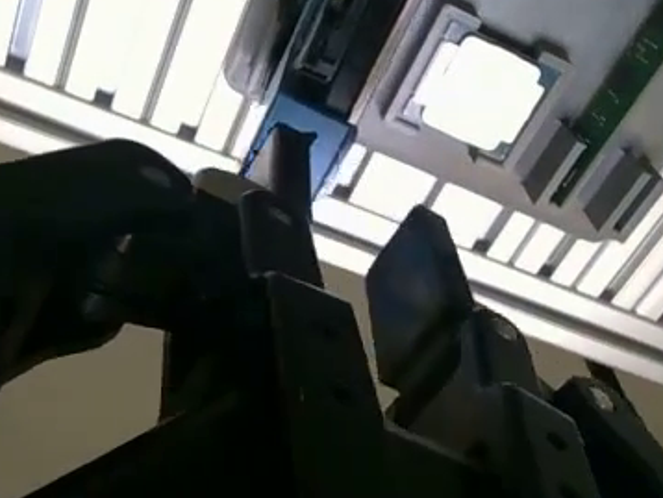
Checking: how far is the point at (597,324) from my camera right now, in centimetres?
41.3

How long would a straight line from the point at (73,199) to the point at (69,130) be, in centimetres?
26.8

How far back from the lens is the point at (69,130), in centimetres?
34.4

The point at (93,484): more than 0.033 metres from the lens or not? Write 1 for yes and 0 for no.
1

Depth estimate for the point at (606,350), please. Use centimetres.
41.5

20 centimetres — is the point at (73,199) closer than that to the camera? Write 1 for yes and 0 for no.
1

